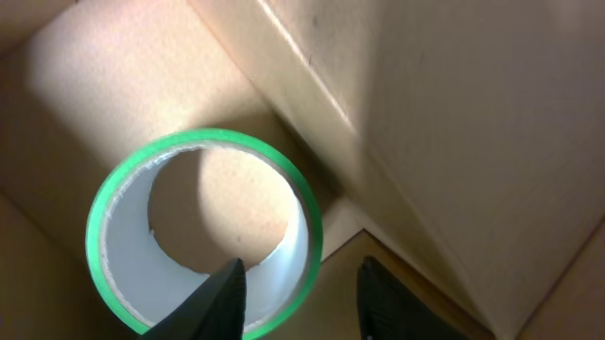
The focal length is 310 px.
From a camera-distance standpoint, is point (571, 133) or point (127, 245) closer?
point (571, 133)

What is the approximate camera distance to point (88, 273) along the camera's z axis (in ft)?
0.523

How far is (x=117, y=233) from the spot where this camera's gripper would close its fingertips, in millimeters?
75

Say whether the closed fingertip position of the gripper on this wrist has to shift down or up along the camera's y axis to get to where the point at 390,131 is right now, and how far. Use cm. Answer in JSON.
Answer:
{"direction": "up", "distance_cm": 4.4}

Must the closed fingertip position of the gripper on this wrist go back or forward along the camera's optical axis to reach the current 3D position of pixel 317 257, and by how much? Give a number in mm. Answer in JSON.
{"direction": "forward", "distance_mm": 27}

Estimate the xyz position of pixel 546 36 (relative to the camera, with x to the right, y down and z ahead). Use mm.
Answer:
(70, -37, 86)

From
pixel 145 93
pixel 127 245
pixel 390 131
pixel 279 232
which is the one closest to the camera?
pixel 390 131

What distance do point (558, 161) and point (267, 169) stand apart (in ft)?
0.396

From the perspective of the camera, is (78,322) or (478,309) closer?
(478,309)

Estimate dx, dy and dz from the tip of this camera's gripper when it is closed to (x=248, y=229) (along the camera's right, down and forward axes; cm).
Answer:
(-2.8, -0.1, 7.4)

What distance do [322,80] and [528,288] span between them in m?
0.085

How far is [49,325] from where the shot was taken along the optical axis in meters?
0.121

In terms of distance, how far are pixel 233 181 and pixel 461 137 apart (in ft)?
0.379

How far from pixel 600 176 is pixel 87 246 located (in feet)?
0.554

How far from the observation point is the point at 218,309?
0.067m

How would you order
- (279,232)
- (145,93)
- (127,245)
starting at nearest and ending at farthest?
1. (127,245)
2. (145,93)
3. (279,232)

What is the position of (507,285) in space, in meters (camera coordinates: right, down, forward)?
(0.059, 0.033, 0.086)

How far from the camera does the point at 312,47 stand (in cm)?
6.9

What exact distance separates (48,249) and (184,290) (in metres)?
0.070

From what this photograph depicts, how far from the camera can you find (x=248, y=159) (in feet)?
0.536

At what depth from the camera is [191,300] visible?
0.218ft

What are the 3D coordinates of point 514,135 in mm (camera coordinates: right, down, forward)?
(60, -9, 85)

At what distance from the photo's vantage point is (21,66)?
0.141 m

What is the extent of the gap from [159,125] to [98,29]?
5.1cm

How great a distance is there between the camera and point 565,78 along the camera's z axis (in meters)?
0.089

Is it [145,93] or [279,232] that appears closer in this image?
[145,93]

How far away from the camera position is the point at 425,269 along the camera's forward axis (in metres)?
0.109
